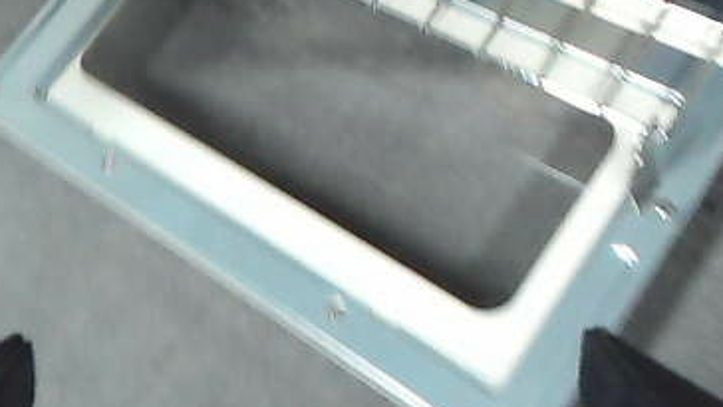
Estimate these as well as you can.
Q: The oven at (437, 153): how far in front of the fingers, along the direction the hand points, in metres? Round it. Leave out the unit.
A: 0.25
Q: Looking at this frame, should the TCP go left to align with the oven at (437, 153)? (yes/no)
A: no
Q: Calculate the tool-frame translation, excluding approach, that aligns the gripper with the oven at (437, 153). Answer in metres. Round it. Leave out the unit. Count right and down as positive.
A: (0.06, 0.07)
